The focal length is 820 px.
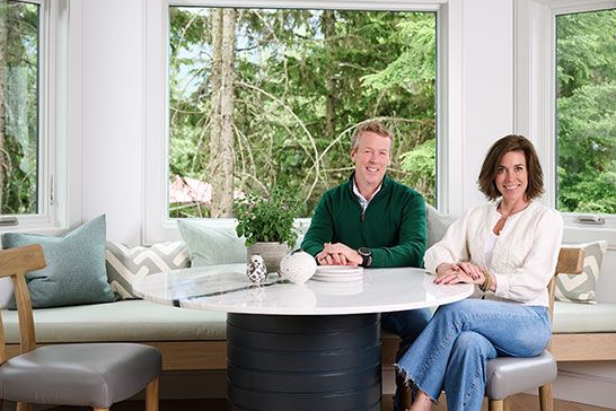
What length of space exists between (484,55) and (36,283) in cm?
266

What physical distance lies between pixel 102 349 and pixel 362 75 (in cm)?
243

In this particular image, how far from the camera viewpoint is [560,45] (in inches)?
179

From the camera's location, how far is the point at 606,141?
4.42m

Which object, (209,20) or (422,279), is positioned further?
(209,20)

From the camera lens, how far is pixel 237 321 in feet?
9.12

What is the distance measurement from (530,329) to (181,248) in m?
2.01

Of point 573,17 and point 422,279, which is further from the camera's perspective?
point 573,17

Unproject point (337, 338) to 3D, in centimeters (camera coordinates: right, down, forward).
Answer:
(10, 44, 269)

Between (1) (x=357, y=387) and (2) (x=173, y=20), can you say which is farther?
(2) (x=173, y=20)

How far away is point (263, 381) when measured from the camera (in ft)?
8.79

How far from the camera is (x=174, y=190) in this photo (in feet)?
15.2

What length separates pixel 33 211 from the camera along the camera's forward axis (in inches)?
171

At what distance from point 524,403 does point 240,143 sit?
6.88ft

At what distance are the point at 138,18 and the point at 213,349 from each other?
1854 millimetres

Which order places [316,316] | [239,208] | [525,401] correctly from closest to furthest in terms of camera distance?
[316,316] → [239,208] → [525,401]

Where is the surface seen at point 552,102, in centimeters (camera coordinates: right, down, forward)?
(137, -58, 456)

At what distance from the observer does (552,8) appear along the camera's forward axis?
453 cm

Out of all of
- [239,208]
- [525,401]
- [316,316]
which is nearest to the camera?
[316,316]

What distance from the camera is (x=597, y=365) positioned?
4.18 m

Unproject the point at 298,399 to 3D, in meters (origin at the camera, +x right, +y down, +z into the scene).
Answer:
(-0.03, 0.63, 2.65)

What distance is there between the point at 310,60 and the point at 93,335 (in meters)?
2.03

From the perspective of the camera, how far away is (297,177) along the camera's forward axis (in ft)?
15.5
